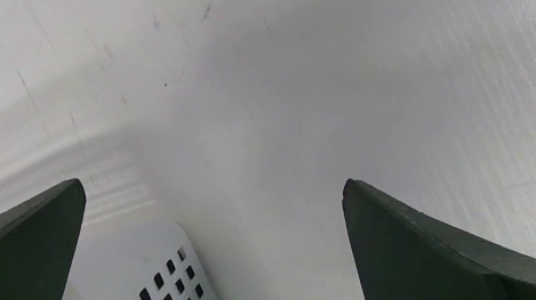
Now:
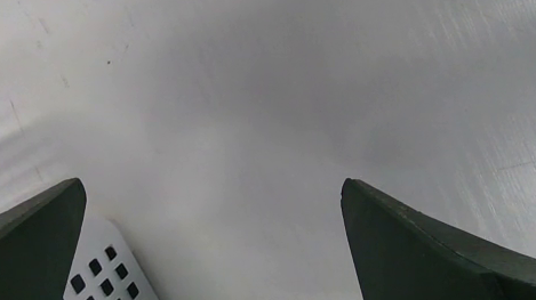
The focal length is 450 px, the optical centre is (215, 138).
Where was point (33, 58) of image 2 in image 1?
[96, 79]
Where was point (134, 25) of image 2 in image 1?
[191, 54]
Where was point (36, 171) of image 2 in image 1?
[90, 180]
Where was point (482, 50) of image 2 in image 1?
[497, 84]
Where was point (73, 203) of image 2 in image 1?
on the gripper
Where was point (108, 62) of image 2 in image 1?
[165, 84]
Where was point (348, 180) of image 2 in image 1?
on the gripper
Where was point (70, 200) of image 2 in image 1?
on the gripper
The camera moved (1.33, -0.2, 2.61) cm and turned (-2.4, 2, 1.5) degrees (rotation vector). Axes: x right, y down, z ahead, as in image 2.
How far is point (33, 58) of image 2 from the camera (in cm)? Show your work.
Match in image 1: (96, 79)
Lens distortion: small
With the camera's turn undone = (96, 79) rotated by (2.4, -2, -1.5) degrees = (76, 62)
Shift in x = 76 - 33 = 43 px
Pixels from centre = 76 - 215 = -139 px
Depth = (focal length * move right - pixels from centre * move ahead) / shift = (450 * 1.33 - (-139) * 2.61) / 43 = (598.5 - (-362.79)) / 43 = 961.29 / 43 = 22.4 cm
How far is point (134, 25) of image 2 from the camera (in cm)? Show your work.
Match in image 1: (191, 54)
Lens distortion: small
With the camera's turn undone = (191, 54) rotated by (2.4, -2, -1.5) degrees = (172, 35)
Shift in x = 172 - 134 = 38 px
Pixels from centre = 172 - 215 = -43 px
Depth = (focal length * move right - pixels from centre * move ahead) / shift = (450 * 1.33 - (-43) * 2.61) / 38 = (598.5 - (-112.23)) / 38 = 710.73 / 38 = 18.7 cm
